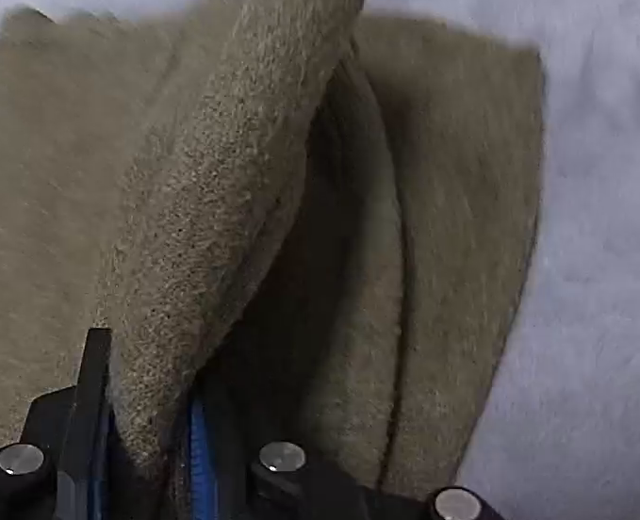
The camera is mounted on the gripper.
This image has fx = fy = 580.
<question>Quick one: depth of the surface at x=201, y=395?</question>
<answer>9.6 cm</answer>
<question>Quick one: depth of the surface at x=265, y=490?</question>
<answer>7.8 cm</answer>
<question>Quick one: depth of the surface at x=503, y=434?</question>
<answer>12.8 cm</answer>
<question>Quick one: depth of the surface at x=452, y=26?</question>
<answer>15.8 cm</answer>
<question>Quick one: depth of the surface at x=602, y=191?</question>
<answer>13.3 cm</answer>
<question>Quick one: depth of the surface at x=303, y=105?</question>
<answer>10.7 cm</answer>
